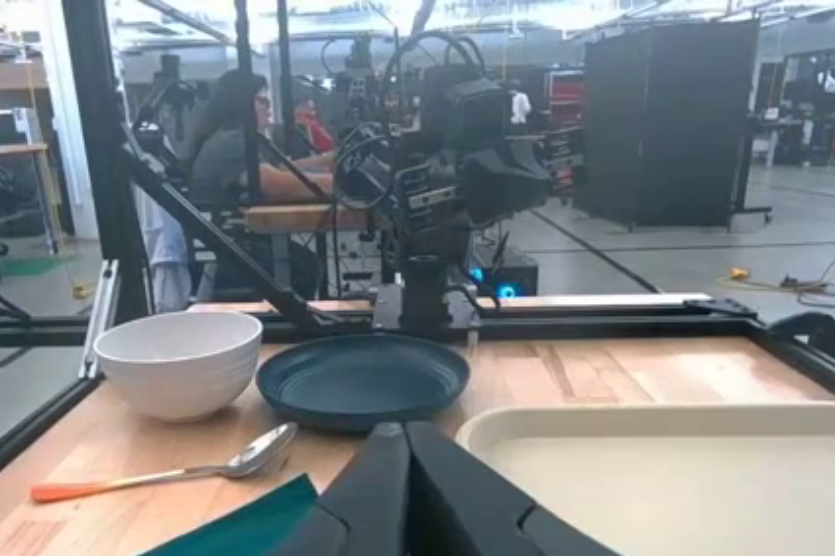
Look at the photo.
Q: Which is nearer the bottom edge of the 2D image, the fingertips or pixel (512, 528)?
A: pixel (512, 528)
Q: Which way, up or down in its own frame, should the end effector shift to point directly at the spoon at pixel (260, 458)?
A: down
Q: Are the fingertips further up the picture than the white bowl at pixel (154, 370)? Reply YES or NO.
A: NO
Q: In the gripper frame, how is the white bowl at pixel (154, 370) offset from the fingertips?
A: 169 mm to the left, then 138 mm down, then 379 mm forward
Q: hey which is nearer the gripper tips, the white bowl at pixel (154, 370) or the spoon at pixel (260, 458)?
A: the spoon
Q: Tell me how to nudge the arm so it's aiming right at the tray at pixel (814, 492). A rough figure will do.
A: 297 mm to the right, then 180 mm down
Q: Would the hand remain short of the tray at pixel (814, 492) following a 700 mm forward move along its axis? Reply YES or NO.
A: NO
